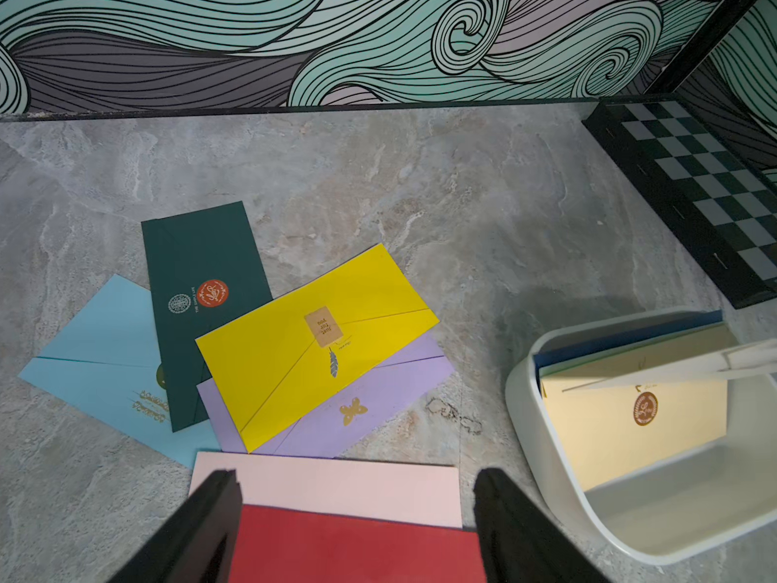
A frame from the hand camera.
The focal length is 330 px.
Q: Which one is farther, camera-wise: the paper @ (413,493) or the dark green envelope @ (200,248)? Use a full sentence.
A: As for the paper @ (413,493) and the dark green envelope @ (200,248), the farther away is the dark green envelope.
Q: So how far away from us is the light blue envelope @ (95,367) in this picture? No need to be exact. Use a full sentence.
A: The depth of the light blue envelope @ (95,367) is 30 cm.
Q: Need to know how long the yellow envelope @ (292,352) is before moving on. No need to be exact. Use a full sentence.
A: End to end, the yellow envelope @ (292,352) spans about 22 cm.
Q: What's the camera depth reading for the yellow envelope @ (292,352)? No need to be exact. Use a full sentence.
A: Relative to the camera, the yellow envelope @ (292,352) sits at a depth of 32 cm.
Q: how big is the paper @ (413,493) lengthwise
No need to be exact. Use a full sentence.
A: The longest measurement of the paper @ (413,493) is around 22 cm.
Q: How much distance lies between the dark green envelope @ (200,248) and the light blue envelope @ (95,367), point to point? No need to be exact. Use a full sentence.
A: The distance from the dark green envelope @ (200,248) to the light blue envelope @ (95,367) is 14 cm.
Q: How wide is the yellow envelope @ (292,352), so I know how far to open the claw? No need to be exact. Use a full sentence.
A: Edge to edge, the yellow envelope @ (292,352) spans 11 cm.
